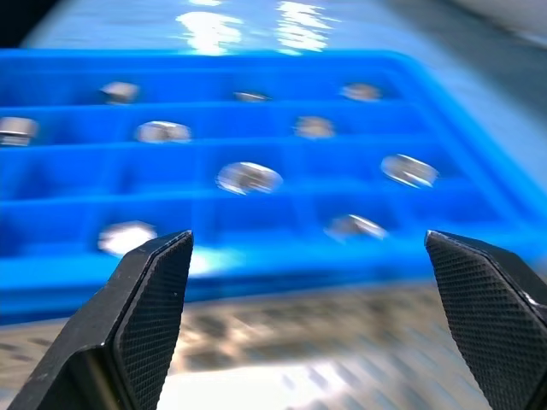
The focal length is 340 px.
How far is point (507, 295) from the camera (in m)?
0.067
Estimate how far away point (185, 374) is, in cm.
15.6
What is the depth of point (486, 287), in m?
0.073
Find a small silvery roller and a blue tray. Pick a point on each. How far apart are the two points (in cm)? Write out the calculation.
Small silvery roller: at (240, 178), depth ≈ 20.9 cm
Blue tray: at (101, 187), depth ≈ 21.2 cm
Difference across the image ≈ 9.0 cm
Depth difference = 21.2 - 20.9 = 0.3 cm
Straight-line distance = √(difference across the image² + depth difference²) = √(9.0² + 0.3²) = 9.0 cm
